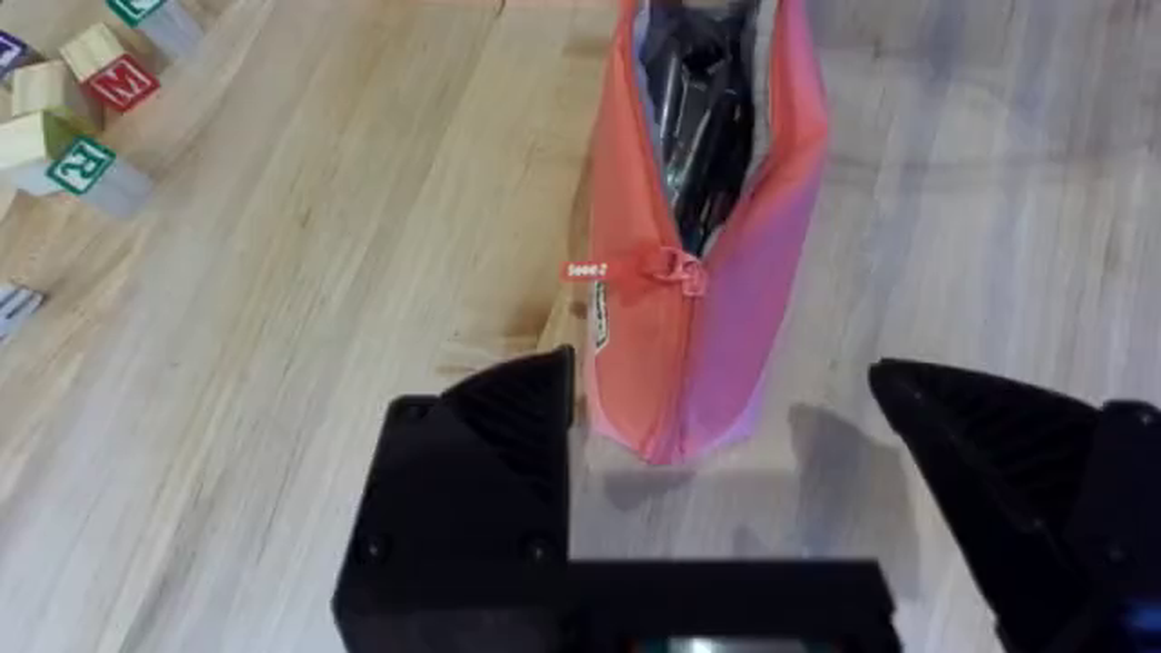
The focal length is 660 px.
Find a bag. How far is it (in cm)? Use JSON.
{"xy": [692, 291], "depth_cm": 23.5}
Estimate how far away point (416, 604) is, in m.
0.101
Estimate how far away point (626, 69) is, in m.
0.263
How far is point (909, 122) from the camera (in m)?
0.351
